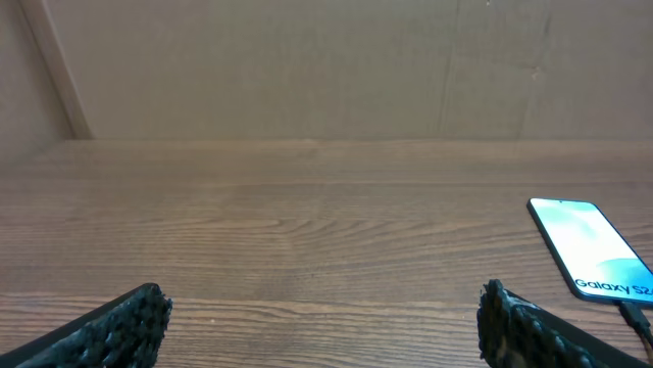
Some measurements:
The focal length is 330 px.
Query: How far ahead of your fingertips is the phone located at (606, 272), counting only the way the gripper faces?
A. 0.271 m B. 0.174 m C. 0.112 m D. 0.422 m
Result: B.
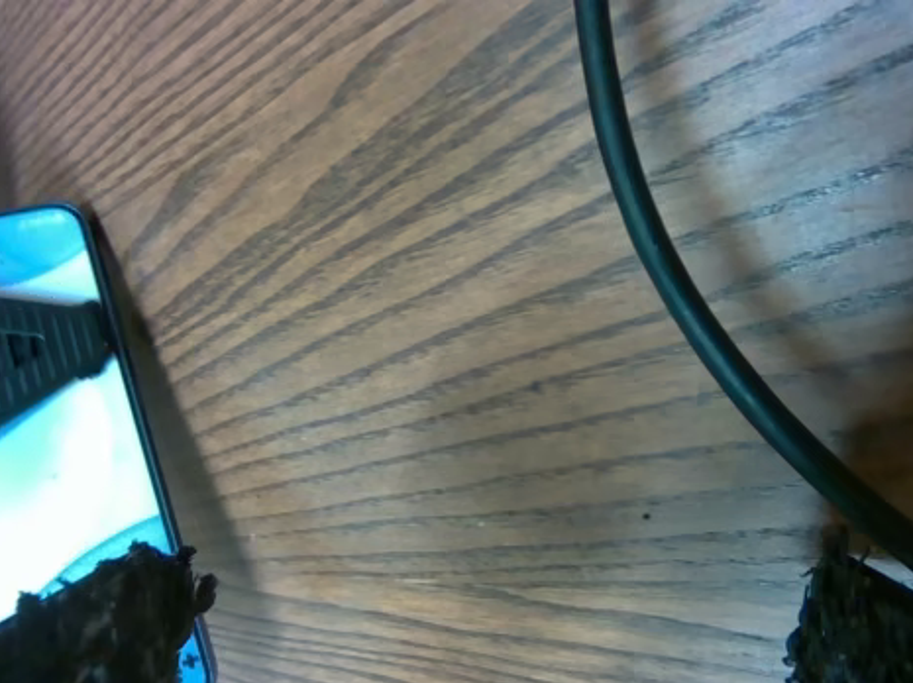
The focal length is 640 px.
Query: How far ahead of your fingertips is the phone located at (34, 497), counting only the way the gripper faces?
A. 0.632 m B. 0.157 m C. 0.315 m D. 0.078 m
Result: D.
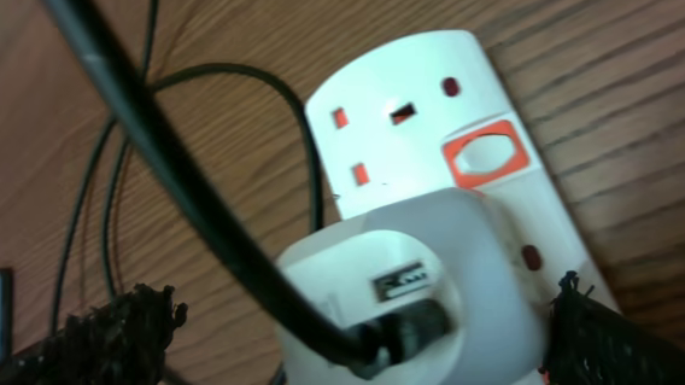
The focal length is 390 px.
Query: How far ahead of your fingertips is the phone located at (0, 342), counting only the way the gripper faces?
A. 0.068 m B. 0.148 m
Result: B.
